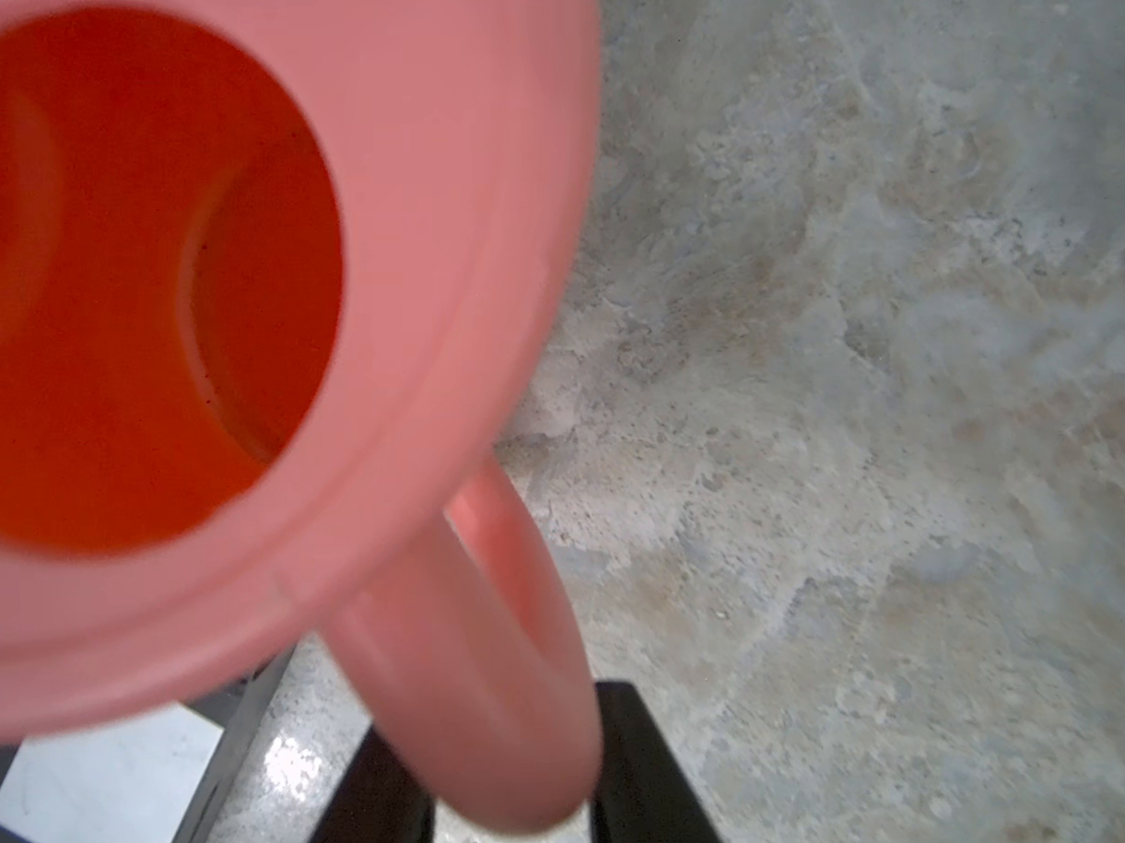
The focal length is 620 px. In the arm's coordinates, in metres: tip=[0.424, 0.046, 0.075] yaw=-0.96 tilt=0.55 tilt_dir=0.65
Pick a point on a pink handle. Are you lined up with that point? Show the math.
Pink handle: pixel (474, 737)
Spot straight below the gripper: (517, 594)
Gap right in the image ≈ -0.002 m
Gap up in the image ≈ 0.015 m, ignoring height (the point only appears below the landing spot because of the viewpoint)
Image right, in the arm's axes = (cos(yaw), sin(yaw)) = (cos(-0.96), sin(-0.96)) = (0.574, -0.819)
Image up, in the arm's axes = (-sin(yaw), cos(yaw)) = (0.819, 0.574)
Move = gap right · image right + gap up · image up = -0.002 · (0.574, -0.819) + 0.015 · (0.819, 0.574) = (0.011, 0.010) m
New position = tip + move = (0.424, 0.046) + (0.011, 0.010) = (0.435, 0.056) m
Distance to move = √(0.011² + 0.010²) = 0.015 m
Lined up (within 0.02 m)? 0.015 < 0.02, so yes
